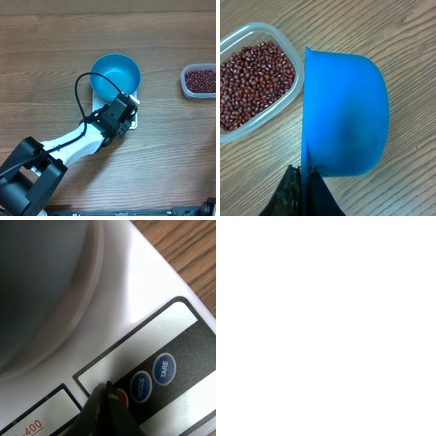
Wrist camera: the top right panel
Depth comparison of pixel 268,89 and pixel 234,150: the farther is pixel 234,150.
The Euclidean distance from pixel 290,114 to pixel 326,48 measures 11.8 cm.
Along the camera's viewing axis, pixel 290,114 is 30.2 cm out.
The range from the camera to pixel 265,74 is 26.1 cm.
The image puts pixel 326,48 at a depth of 30.9 cm.
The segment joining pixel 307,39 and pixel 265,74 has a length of 9.6 cm.
